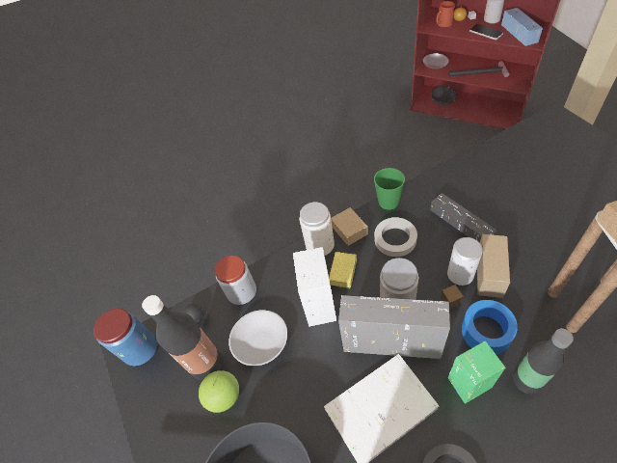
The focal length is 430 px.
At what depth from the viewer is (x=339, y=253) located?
3.653ft

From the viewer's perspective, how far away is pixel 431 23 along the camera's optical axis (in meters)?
2.147

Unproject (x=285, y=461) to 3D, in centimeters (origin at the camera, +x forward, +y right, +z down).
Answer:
(86.8, -4.4, 45.9)

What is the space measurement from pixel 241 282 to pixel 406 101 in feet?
6.316

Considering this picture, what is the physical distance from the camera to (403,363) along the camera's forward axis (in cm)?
93.1

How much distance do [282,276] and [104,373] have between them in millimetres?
1066

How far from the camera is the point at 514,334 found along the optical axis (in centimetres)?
90.7

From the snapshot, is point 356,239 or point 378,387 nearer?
point 378,387

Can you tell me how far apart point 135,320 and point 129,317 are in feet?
0.063

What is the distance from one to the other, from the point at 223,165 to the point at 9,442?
1.486 m

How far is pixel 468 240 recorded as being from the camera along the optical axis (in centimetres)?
98.0

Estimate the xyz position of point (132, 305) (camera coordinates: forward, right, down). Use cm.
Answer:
(194.7, -75.9, 32.1)

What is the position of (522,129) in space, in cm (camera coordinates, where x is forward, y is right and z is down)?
(134.8, 69.6, -33.2)

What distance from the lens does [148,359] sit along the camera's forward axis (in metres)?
1.039

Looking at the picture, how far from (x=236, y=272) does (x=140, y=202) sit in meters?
1.503

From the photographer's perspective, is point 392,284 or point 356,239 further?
point 356,239

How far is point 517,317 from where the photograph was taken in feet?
3.204

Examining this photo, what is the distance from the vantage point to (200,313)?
1.066 metres

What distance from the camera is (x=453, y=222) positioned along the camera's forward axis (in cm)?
114.4

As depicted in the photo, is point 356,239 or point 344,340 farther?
point 356,239

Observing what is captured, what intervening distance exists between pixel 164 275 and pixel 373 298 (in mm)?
1388
